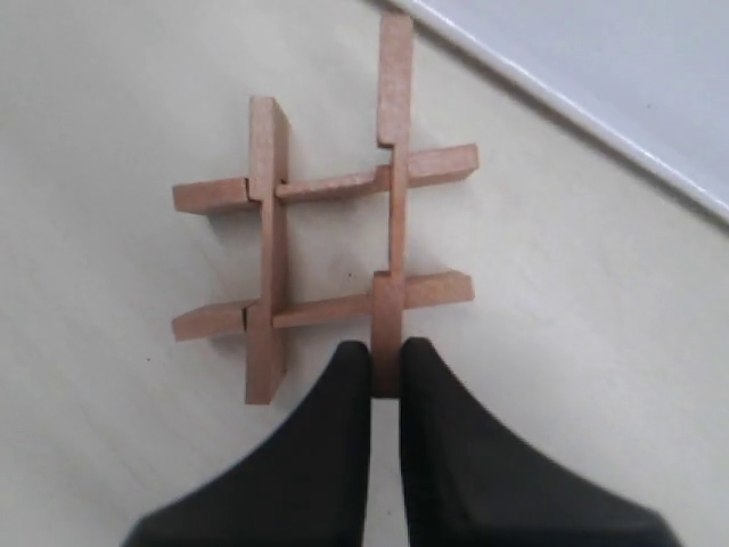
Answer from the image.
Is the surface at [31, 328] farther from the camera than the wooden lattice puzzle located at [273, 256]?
Yes
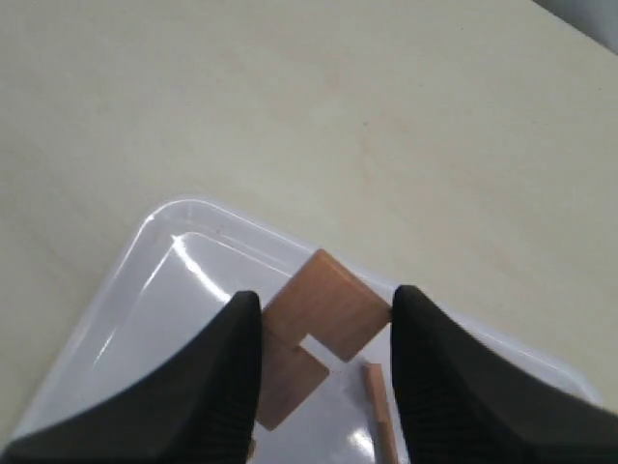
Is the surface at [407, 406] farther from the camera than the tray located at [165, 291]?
No
